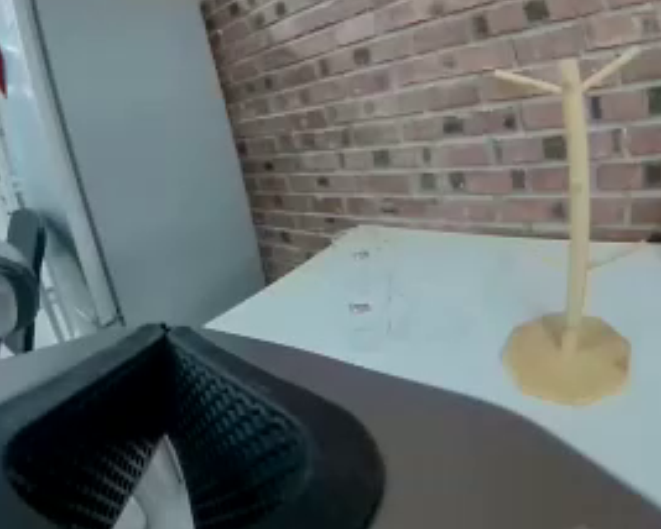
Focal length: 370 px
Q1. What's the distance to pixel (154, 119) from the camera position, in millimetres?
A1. 804 mm.

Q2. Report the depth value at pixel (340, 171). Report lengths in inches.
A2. 38.3 in.

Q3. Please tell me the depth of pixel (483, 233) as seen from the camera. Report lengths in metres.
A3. 0.844 m.

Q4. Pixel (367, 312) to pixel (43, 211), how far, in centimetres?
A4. 77.8 cm.

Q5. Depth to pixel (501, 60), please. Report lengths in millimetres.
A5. 656 mm.

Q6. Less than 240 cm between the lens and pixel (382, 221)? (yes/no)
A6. Yes.

